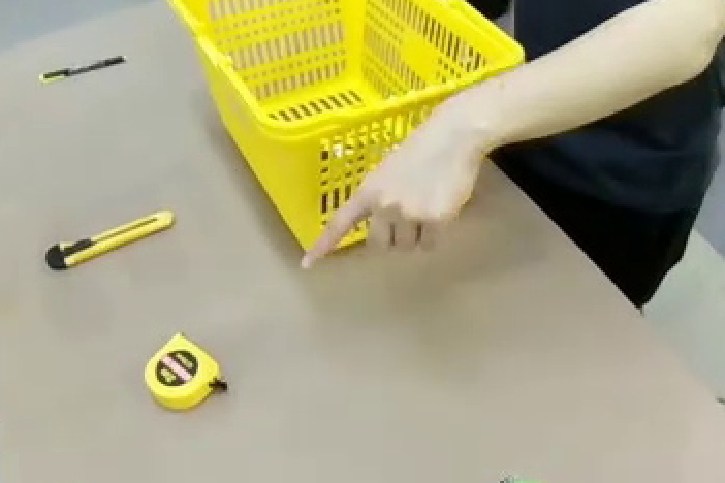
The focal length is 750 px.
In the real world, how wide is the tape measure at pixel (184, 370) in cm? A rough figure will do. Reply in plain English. roughly 6 centimeters
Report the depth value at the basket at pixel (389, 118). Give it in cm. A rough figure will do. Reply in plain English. The depth is 61 centimeters.
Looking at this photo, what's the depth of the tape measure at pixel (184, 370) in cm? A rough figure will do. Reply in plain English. The tape measure at pixel (184, 370) sits about 64 centimeters away.
